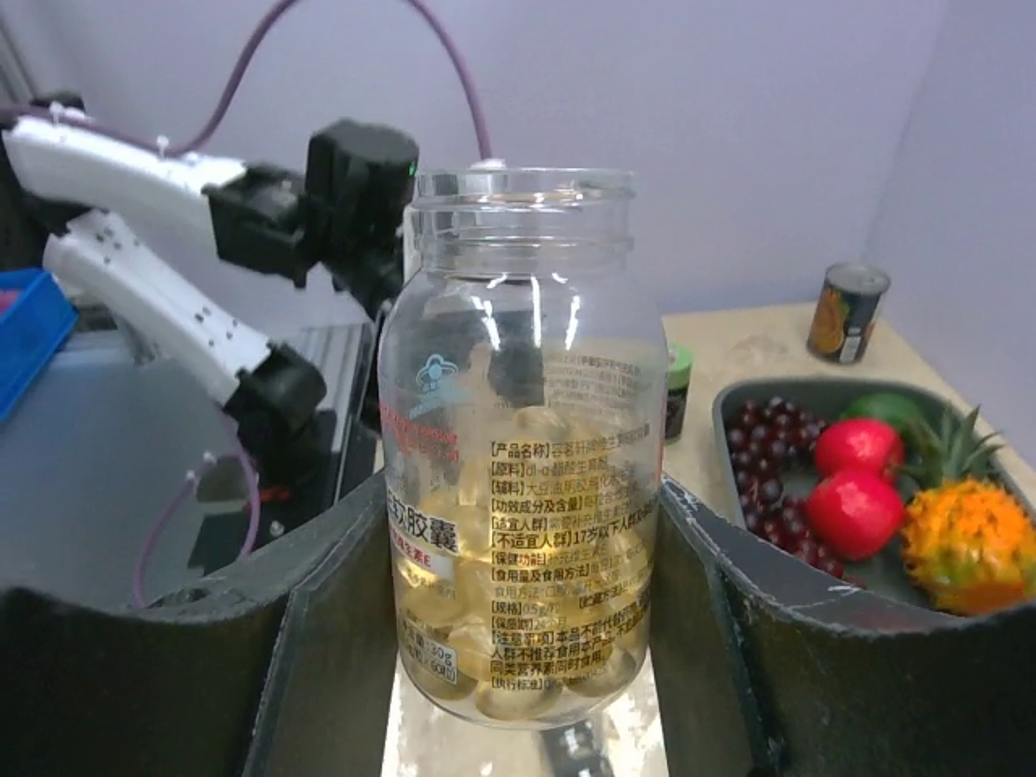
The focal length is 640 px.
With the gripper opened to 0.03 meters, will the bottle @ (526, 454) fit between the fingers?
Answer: no
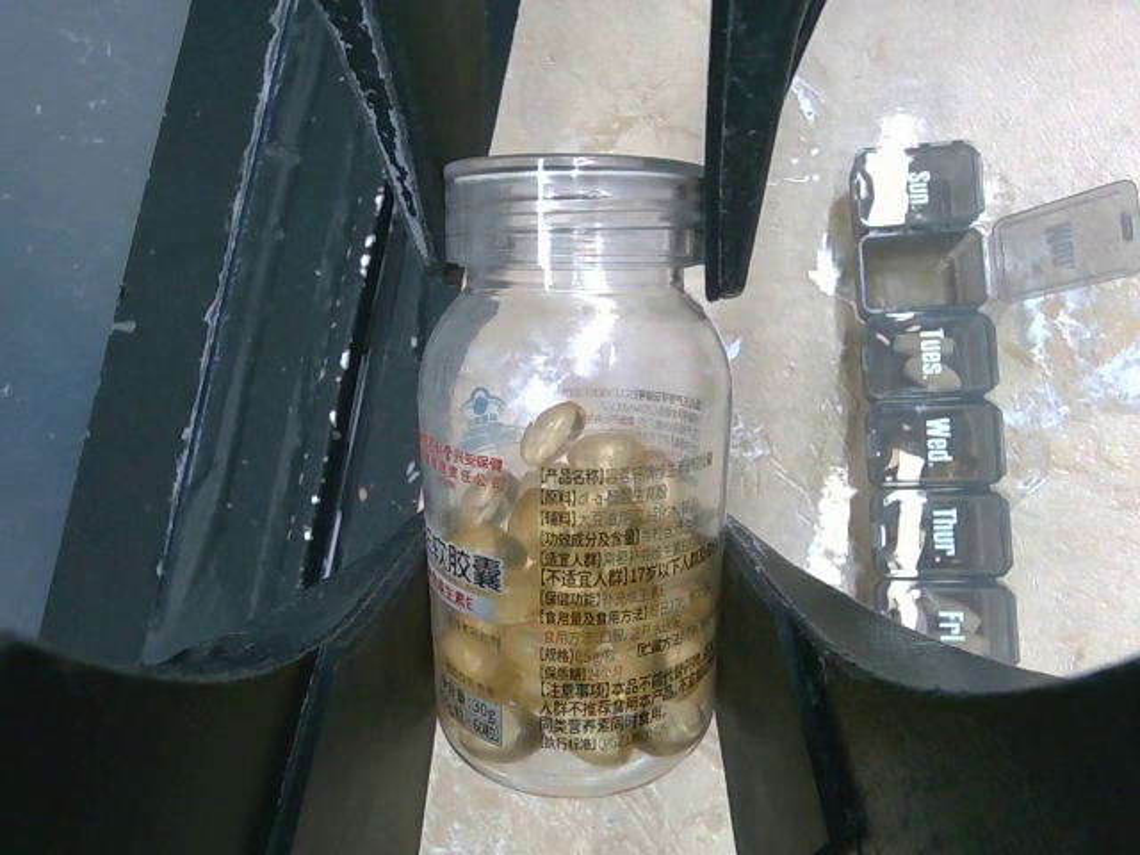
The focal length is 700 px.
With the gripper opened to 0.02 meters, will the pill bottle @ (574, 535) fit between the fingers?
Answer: no
